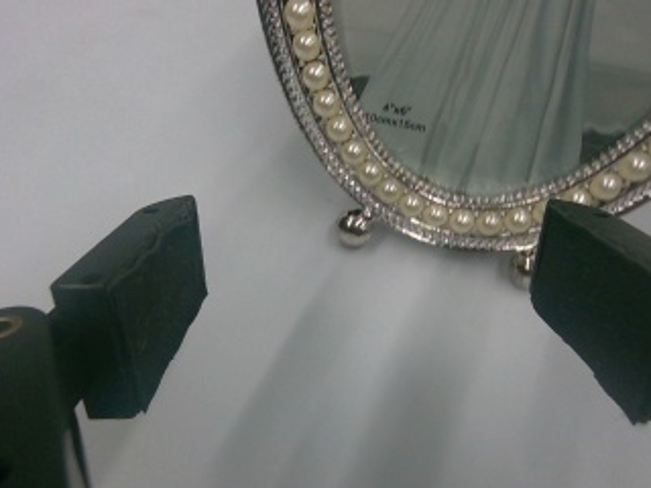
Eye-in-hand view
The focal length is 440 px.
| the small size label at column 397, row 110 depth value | 124 mm. |
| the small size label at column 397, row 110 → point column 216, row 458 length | 105 mm. |
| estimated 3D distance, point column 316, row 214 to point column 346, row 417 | 68 mm. |
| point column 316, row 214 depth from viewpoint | 155 mm. |
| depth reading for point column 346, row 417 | 119 mm. |
